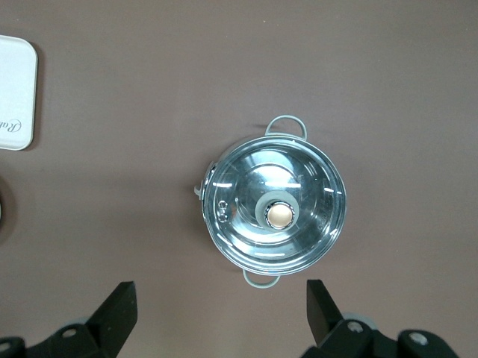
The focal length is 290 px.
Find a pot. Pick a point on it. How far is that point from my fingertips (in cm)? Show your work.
Where the fingertips would meet: pixel (221, 285), depth ≈ 16.4 cm
Pot: pixel (271, 195), depth ≈ 44.0 cm
Forward = object depth - fingertip depth = 44.0 - 16.4 = 27.6 cm
Right of the fingertips ≈ 5.7 cm
Down from the fingertips ≈ -3.6 cm
Straight-line distance = √(forward² + right² + down²) = √(27.6² + 5.7² + (-3.6)²) = 28.4 cm
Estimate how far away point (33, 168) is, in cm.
60.4
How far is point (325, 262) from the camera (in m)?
0.634
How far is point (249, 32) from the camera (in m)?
0.575
